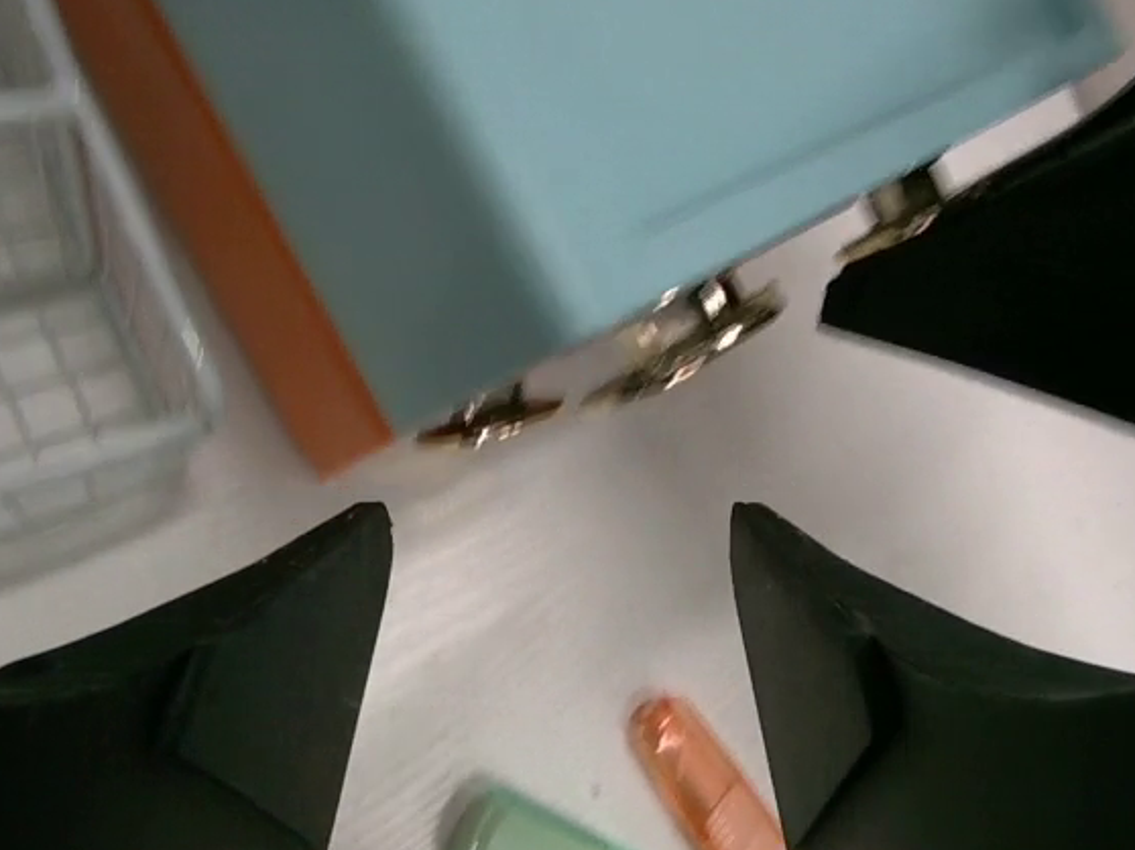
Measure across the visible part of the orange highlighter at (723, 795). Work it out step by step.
Physical size: about 2.7 cm
Opposite edges: (678, 824), (750, 779)
Size in the image = sqrt((750 - 678)^2 + (824 - 779)^2) = 85 px
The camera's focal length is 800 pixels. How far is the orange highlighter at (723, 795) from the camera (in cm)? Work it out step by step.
Depth = focal length * physical size / size in the image = 800 * 2.7 / 85 = 25.4 cm
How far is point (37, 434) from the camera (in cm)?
18.7
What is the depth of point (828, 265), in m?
0.330
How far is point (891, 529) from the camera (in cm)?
32.1
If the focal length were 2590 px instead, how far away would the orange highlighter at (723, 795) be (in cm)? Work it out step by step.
Depth = focal length * physical size / size in the image = 2590 * 2.7 / 85 = 82.3 cm
